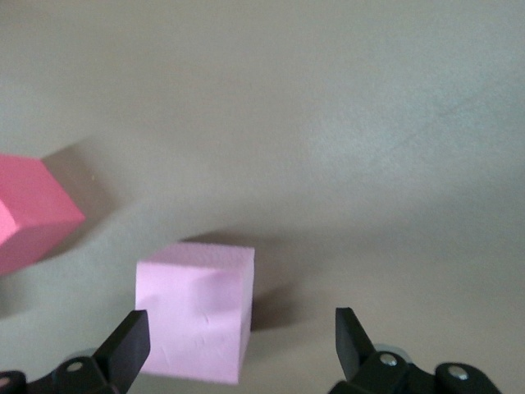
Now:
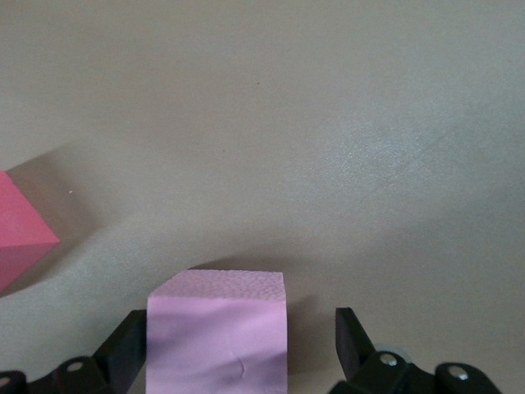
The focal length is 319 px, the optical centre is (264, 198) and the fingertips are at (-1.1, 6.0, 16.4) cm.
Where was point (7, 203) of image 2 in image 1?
[43, 186]
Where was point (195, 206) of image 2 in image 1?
[195, 191]
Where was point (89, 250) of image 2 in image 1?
[109, 226]
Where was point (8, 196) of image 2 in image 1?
[44, 180]
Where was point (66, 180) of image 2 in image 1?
[90, 167]
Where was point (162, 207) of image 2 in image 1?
[168, 191]
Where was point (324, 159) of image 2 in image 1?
[307, 153]
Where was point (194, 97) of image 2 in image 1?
[195, 97]
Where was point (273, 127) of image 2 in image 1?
[263, 124]
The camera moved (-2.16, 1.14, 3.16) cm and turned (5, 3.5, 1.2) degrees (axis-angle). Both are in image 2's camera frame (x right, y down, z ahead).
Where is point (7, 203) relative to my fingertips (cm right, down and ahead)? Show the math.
In image 1: (43, 186)
Lens distortion: small
With the camera's turn undone = (43, 186) rotated by (-5, -3.5, -1.2) degrees = (13, 219)
Shift in y = 219 - 203 = 16 px
Pixels from centre = 219 - 198 = 21 px
Depth = (focal length × move down - pixels from centre × move ahead) / shift = (319 × 1.14 - 21 × 3.16) / 16 = (363.66 - 66.36) / 16 = 297.3 / 16 = 18.6 cm
Right of the camera ≈ -15.2 cm
Down from the camera ≈ 0.3 cm
Offset = (right, down, depth) - fingertips = (-15.2, 0.3, 18.6) - (-1.1, 6.0, 16.4) = (-14.1, -5.7, 2.2) cm
Between the fingers? no
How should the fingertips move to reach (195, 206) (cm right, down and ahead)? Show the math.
In image 1: (195, 191)
Lens distortion: small
With the camera's turn undone = (195, 191) rotated by (-5, -3.5, -1.2) degrees = (174, 221)
Shift in x = 174 - 195 = -21 px
Pixels from centre = 174 - 264 = -90 px
Depth = (focal length × move right - pixels from centre × move ahead) / shift = (319 × (-2.16) - (-90) × 3.16) / (-21) = (-689.04 - (-284.4)) / (-21) = -404.64 / (-21) = 19.3 cm
Right of the camera = (x - centre x) × depth / focal length = (195 - 264) × 19.3 / 319 = -4.2 cm
Down from the camera = (y - centre y) × depth / focal length = (206 - 198) × 19.3 / 319 = 0.5 cm
Offset = (right, down, depth) - fingertips = (-4.2, 0.5, 19.3) - (-1.1, 6.0, 16.4) = (-3.1, -5.5, 2.9) cm
Between the fingers? no
